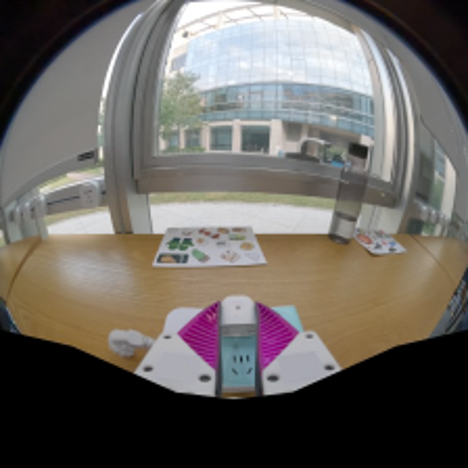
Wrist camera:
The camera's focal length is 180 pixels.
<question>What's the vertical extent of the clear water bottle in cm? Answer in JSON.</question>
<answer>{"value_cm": 23.7}</answer>
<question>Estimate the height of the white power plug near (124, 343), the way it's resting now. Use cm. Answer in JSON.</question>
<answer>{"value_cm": 4.2}</answer>
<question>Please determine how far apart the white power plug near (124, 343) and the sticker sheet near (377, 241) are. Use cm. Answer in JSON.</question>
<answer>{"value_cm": 62.2}</answer>
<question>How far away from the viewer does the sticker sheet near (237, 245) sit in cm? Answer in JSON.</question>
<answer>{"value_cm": 38.4}</answer>
